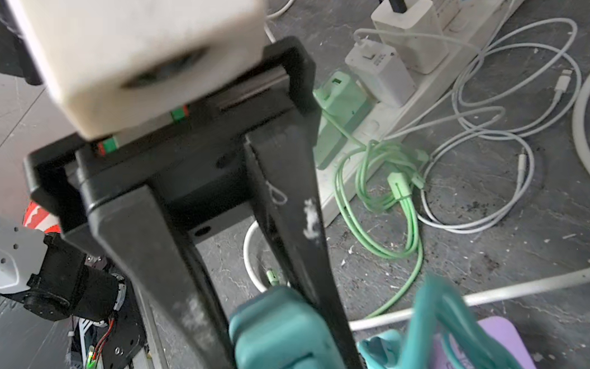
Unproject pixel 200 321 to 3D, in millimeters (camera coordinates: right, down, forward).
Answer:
(-28, 37, 106)

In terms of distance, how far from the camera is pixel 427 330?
0.068 metres

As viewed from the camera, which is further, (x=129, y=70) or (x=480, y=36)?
(x=480, y=36)

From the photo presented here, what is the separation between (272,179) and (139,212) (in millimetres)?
41

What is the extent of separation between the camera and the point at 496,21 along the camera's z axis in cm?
37.8

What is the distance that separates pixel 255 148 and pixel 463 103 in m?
0.313

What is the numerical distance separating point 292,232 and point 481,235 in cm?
24.8

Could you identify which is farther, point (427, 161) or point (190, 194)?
point (427, 161)

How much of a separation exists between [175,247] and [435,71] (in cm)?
33.4

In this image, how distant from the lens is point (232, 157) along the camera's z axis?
127mm

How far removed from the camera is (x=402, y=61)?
0.373m

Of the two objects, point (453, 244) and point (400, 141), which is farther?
point (400, 141)

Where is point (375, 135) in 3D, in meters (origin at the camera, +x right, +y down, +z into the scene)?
(0.075, -0.046, 0.376)

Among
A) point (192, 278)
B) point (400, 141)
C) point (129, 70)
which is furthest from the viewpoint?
point (400, 141)

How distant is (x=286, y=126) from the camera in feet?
0.399

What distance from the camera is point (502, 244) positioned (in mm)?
305

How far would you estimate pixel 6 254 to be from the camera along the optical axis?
14.93 inches

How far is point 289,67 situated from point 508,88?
0.973 ft

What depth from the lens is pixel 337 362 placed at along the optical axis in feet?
0.332

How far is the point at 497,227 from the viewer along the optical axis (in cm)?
31.2

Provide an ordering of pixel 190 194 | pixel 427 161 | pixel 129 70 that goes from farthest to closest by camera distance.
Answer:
pixel 427 161, pixel 190 194, pixel 129 70

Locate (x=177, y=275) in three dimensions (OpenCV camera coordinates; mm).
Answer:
(-35, 25, 107)

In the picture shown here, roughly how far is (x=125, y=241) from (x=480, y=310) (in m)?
0.273
